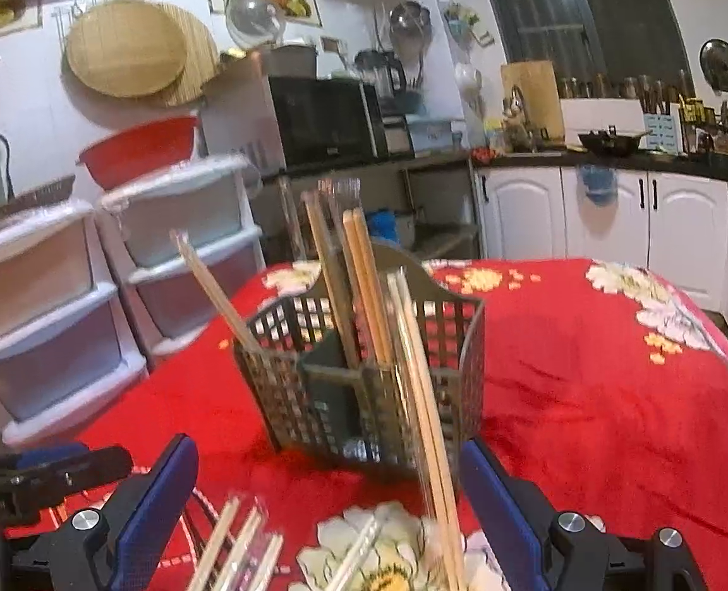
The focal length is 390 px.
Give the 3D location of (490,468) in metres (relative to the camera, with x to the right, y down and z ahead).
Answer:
(0.036, 0.046, 0.095)

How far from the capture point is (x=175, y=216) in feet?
2.34

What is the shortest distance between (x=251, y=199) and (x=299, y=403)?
832 millimetres

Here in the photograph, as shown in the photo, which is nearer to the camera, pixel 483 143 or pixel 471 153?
pixel 471 153

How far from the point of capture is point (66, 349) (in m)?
0.56

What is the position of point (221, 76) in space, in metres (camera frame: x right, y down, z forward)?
(-0.385, -0.641, 0.931)

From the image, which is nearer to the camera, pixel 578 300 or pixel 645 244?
pixel 578 300

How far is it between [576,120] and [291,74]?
1703 millimetres

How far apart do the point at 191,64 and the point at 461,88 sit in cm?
146.4

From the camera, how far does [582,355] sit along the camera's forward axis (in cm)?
35.8

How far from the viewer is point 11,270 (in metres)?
0.46

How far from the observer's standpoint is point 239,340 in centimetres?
28.7

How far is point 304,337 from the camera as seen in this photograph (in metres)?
0.35

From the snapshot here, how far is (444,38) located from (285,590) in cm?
233.3

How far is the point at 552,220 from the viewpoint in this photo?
5.320ft

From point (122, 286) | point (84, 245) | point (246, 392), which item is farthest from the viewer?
point (122, 286)

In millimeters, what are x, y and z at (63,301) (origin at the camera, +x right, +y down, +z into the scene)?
(-551, -6, 561)

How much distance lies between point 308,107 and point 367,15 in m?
1.24

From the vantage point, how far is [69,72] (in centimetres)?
69.3

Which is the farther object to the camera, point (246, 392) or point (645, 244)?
point (645, 244)

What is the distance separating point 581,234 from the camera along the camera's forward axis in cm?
155.9

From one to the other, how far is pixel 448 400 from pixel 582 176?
1.61 meters

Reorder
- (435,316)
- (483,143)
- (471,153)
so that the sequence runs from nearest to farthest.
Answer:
(435,316)
(471,153)
(483,143)
